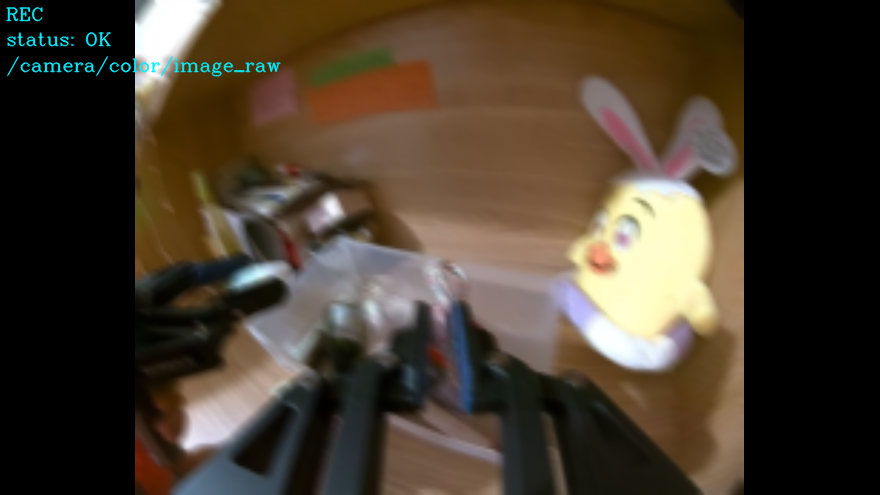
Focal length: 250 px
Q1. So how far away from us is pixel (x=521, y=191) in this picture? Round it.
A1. 29 cm.

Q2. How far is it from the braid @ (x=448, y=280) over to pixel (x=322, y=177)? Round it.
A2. 33 cm.

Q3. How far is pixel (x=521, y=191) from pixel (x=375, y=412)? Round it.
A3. 29 cm.

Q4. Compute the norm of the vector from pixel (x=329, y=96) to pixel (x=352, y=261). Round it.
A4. 24 cm.

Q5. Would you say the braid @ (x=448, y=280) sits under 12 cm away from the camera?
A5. No.

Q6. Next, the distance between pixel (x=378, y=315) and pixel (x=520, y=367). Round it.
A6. 21 cm.

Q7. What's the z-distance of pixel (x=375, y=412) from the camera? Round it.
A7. 5 cm.

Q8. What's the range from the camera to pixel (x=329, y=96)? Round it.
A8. 30 cm.

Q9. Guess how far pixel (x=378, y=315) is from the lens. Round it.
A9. 26 cm.

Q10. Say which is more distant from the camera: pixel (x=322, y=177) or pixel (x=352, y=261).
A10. Pixel (x=322, y=177).

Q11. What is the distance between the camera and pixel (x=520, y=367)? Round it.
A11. 7 cm.

